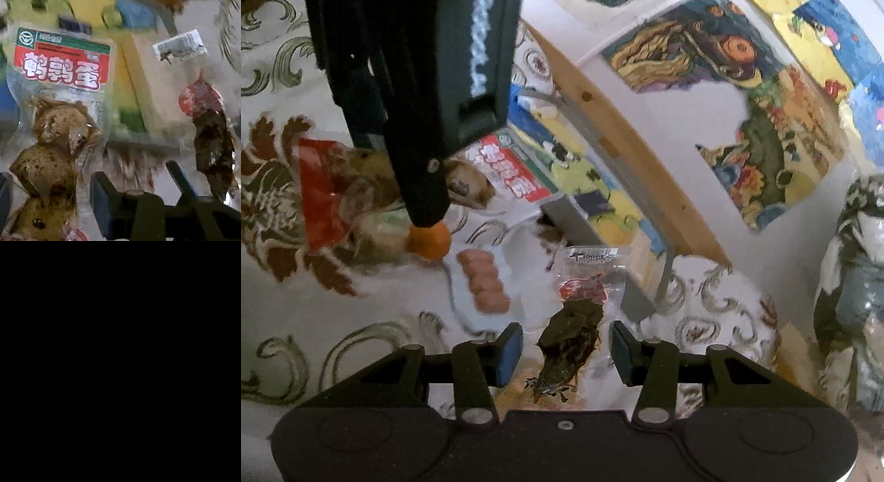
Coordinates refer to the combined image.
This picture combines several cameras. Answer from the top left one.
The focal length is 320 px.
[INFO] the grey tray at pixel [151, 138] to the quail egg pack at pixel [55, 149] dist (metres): 0.16
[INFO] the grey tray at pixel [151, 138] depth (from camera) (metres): 0.30
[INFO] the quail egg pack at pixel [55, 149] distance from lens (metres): 0.16
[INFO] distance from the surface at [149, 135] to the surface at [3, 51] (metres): 0.18
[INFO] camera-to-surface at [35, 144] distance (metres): 0.16
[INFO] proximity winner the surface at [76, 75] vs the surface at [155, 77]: surface at [76, 75]
